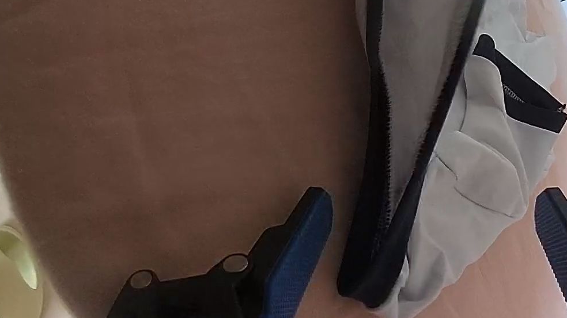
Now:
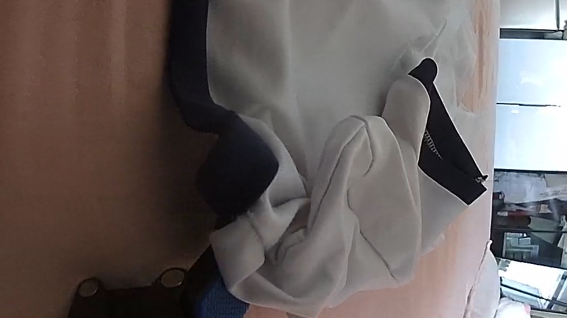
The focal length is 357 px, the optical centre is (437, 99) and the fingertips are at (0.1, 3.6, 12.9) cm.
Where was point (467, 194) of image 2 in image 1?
[554, 124]
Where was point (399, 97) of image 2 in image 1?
[473, 75]
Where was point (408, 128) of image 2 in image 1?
[490, 95]
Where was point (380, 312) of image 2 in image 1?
[523, 241]
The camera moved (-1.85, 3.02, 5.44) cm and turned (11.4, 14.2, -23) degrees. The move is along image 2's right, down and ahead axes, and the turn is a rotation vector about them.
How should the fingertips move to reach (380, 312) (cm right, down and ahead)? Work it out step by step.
In image 1: (523, 241)
Lens distortion: too large to triangulate
Estimated depth: about 20.2 cm
Right of the camera: about -3.8 cm
Down from the camera: about 14.1 cm
From the fingertips = (right, down, depth) - fingertips = (-3.8, 14.1, 20.2) - (0.1, 3.6, 12.9) = (-3.9, 10.5, 7.3) cm
Between the fingers? no
